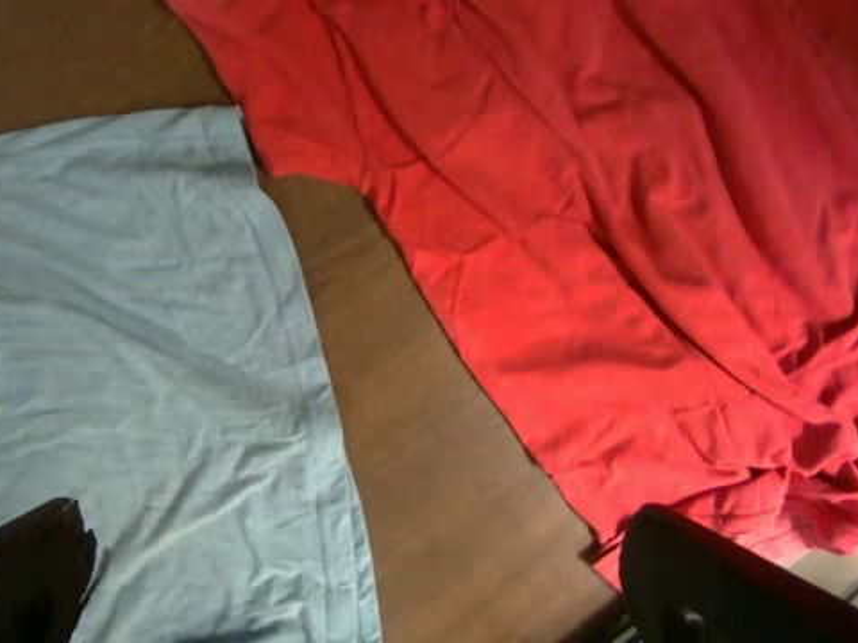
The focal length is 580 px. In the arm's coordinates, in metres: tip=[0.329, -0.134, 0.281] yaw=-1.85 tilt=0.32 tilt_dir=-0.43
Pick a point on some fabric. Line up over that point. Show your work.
Fabric: at (56, 342)
Going straight down, the gripper lands at: (334, 323)
Gap right in the image ≈ -0.180 m
Gap up in the image ≈ -0.012 m
Image right, in the arm's axes = (cos(yaw), sin(yaw)) = (cos(-1.85), sin(-1.85)) = (-0.276, -0.961)
Image up, in the arm's axes = (-sin(yaw), cos(yaw)) = (0.961, -0.276)
Move = gap right × image right + gap up × image up = -0.180 × (-0.276, -0.961) + (-0.012) × (0.961, -0.276) = (0.038, 0.176) m
New position = tip + move = (0.329, -0.134) + (0.038, 0.176) = (0.367, 0.042) m
Length of the move = √(0.038² + 0.176²) = 0.180 m
Lined up already (within 0.02 m)? 0.180 ≥ 0.02, so no
